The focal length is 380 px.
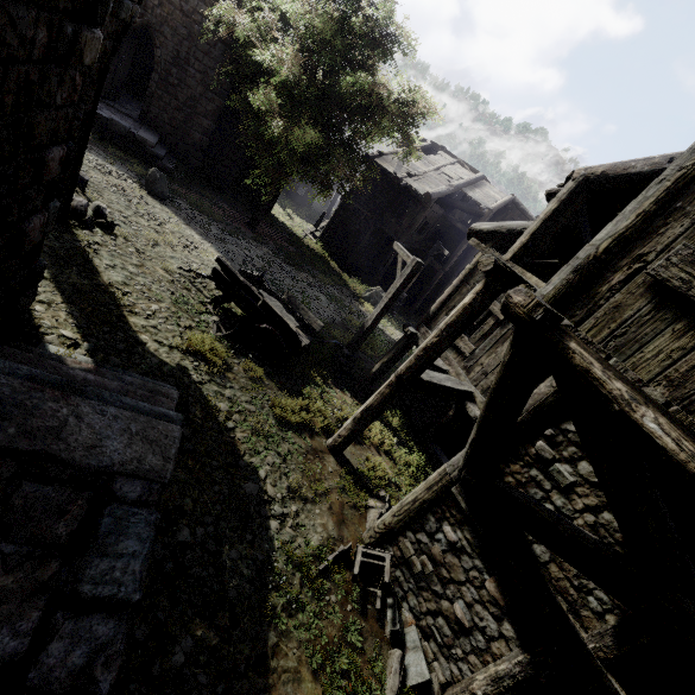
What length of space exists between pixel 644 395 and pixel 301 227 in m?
30.3

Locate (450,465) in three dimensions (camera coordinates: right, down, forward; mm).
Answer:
(1708, 1950, 6310)

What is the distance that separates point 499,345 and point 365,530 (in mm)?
5151

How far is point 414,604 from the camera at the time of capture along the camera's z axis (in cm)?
622

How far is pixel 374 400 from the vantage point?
8089 millimetres

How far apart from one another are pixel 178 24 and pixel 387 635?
24170 millimetres

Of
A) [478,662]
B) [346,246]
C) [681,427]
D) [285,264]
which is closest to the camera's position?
[681,427]

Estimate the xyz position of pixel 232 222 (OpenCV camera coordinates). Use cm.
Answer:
(-567, -612, 1865)

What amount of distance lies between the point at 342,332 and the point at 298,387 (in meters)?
5.88

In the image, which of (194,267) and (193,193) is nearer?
(194,267)

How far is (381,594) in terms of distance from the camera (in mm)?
6311

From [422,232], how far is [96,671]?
25.0 meters

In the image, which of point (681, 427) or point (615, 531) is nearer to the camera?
point (681, 427)

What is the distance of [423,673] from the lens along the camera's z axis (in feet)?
17.8

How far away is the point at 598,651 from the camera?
4389 millimetres

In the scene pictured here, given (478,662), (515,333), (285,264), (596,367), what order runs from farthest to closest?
(285,264) → (478,662) → (515,333) → (596,367)

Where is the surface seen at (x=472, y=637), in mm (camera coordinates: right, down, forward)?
(1799, 4190, 5464)

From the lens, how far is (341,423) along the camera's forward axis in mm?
10052

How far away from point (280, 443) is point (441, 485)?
10.9ft

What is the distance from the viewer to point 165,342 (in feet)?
25.9

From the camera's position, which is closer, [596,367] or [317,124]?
[596,367]

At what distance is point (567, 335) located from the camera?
11.3 ft

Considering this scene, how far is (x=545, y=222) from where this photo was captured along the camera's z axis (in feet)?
20.4
